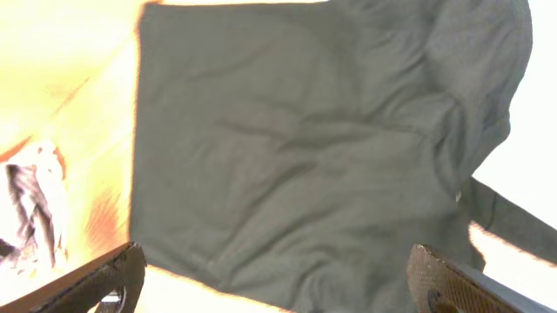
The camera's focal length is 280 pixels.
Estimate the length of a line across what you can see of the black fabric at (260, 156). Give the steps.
Physical size ≈ 54.8 cm
Edge pixels: (135, 156), (486, 156)
Size in pixels = 486 - 135 = 351 px
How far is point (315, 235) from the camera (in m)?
0.39
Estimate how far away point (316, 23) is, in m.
0.38
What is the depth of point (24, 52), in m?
0.47
